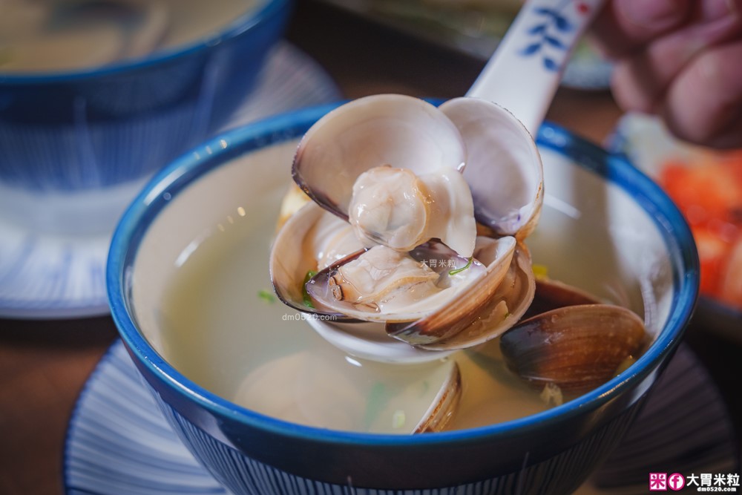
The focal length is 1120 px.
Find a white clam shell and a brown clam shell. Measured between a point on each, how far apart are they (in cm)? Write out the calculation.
White clam shell: pixel (372, 145), depth ≈ 29.1 cm
Brown clam shell: pixel (573, 346), depth ≈ 26.8 cm
Offset in the image plane ≈ 6.9 cm
Depth offset = 29.1 - 26.8 = 2.3 cm
Straight-line distance = sqrt(offset in the image plane^2 + depth offset^2) = sqrt(6.9^2 + 2.3^2) = 7.3 cm
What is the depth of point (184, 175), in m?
0.305
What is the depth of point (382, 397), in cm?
28.0
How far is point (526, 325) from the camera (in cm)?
26.7
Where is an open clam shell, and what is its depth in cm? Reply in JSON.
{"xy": [435, 303], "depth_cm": 26.0}
